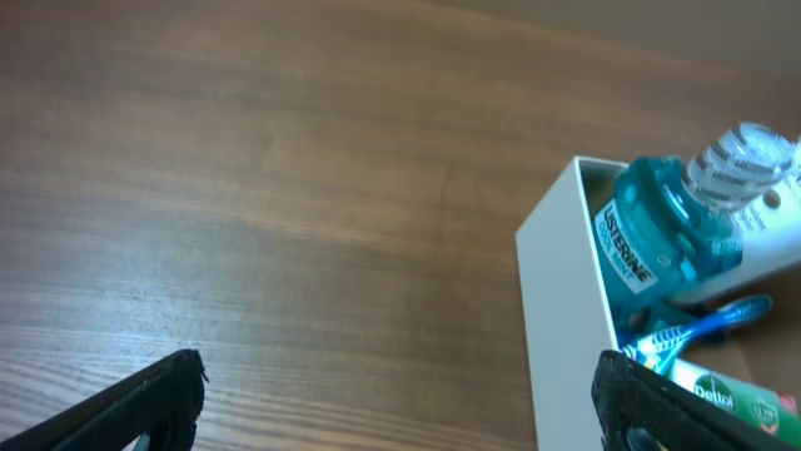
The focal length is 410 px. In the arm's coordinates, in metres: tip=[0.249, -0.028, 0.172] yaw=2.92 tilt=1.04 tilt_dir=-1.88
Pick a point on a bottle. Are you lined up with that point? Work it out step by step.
Bottle: pixel (668, 243)
Where the gripper would land if lowered straight down: (354, 443)
Offset right in the picture ≈ 0.156 m
Offset up in the picture ≈ 0.087 m
Picture right, in the arm's axes = (cos(yaw), sin(yaw)) = (cos(2.92), sin(2.92)) = (-0.976, 0.220)
Picture up, in the arm's axes = (-sin(yaw), cos(yaw)) = (-0.220, -0.976)
Move = offset right × picture right + offset up × picture up = 0.156 × (-0.976, 0.220) + 0.087 × (-0.220, -0.976) = (-0.171, -0.051) m
Goal = tip + move = (0.249, -0.028) + (-0.171, -0.051) = (0.078, -0.079) m
Length of the move = √((-0.171)² + (-0.051)²) = 0.178 m
Lined up (within 0.02 m)? 0.178 ≥ 0.02, so no
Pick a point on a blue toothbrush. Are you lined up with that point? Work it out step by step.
Blue toothbrush: pixel (655, 350)
Where the gripper would land if lowered straight down: (354, 443)
Offset right in the picture ≈ 0.198 m
Offset up in the picture ≈ 0.057 m
Picture right, in the arm's axes = (cos(yaw), sin(yaw)) = (cos(2.92), sin(2.92)) = (-0.976, 0.220)
Picture up, in the arm's axes = (-sin(yaw), cos(yaw)) = (-0.220, -0.976)
Move = offset right × picture right + offset up × picture up = 0.198 × (-0.976, 0.220) + 0.057 × (-0.220, -0.976) = (-0.206, -0.012) m
Goal = tip + move = (0.249, -0.028) + (-0.206, -0.012) = (0.043, -0.040) m
Length of the move = √((-0.206)² + (-0.012)²) = 0.206 m
Lined up (within 0.02 m)? 0.206 ≥ 0.02, so no
